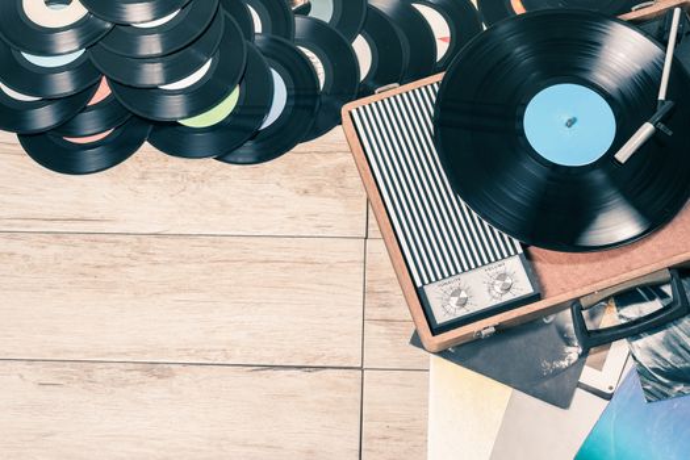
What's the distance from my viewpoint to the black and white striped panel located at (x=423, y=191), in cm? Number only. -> 146.6
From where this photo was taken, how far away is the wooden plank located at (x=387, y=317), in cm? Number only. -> 168.5
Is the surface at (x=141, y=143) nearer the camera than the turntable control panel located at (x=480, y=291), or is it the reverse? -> turntable control panel located at (x=480, y=291)
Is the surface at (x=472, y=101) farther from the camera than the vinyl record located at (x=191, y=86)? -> No
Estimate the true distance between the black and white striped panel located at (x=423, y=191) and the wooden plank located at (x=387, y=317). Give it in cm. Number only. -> 27.3
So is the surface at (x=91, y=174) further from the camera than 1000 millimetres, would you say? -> Yes
